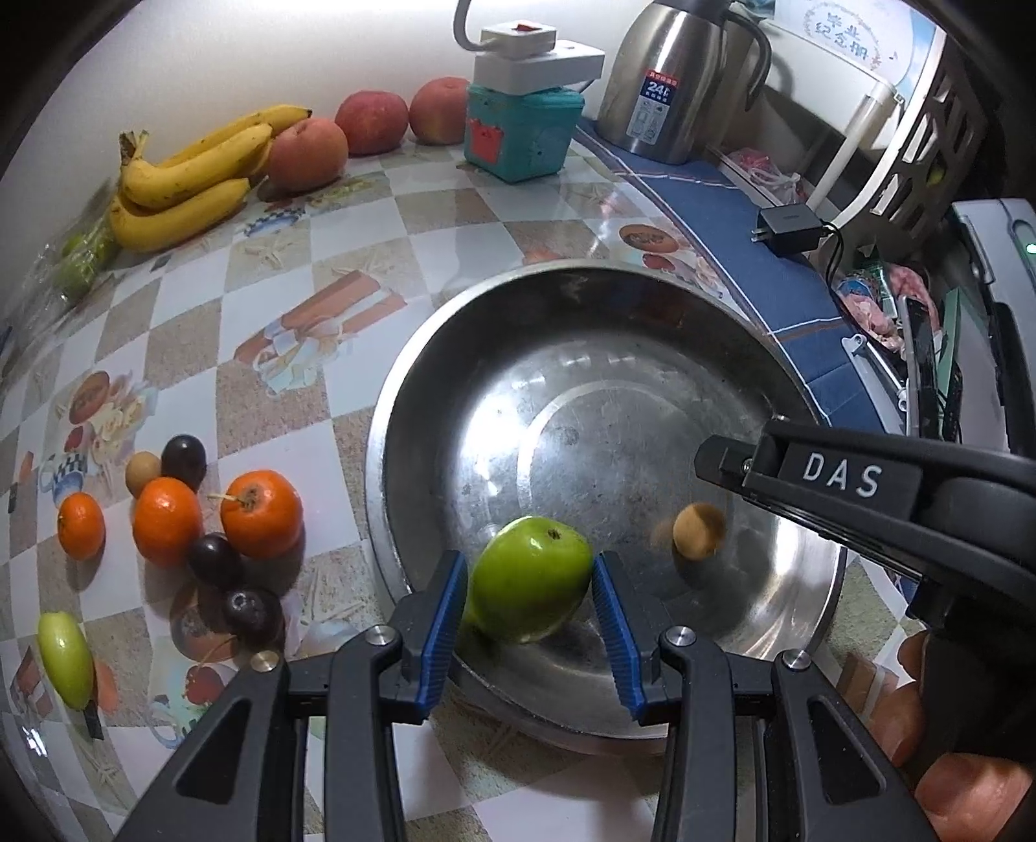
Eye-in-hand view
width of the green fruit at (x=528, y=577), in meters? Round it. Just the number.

0.03

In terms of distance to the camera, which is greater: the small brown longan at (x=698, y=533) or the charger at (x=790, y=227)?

charger

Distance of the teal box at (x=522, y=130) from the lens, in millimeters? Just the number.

231

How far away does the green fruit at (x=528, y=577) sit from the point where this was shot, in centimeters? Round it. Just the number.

11

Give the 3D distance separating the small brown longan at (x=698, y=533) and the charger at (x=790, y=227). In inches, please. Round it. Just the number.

14

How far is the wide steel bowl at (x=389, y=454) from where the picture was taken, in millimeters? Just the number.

140

